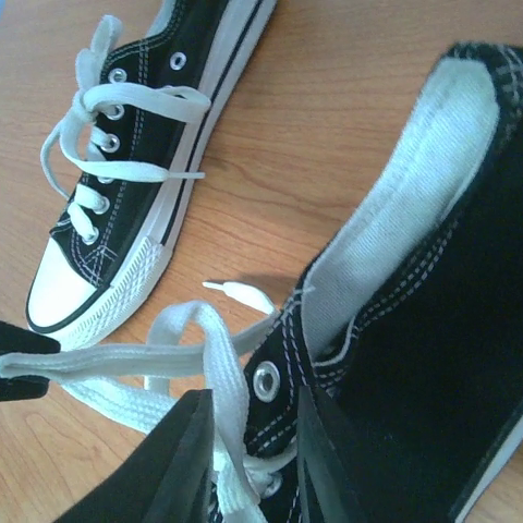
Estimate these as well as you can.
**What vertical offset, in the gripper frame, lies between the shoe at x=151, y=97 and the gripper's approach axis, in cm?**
5.5 cm up

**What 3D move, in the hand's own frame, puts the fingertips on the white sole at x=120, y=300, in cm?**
7.1 cm left / 4.4 cm down / 12.0 cm forward

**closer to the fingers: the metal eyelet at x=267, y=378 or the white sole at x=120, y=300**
the metal eyelet

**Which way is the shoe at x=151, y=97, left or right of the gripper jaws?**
left

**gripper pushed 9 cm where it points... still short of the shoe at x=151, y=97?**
yes

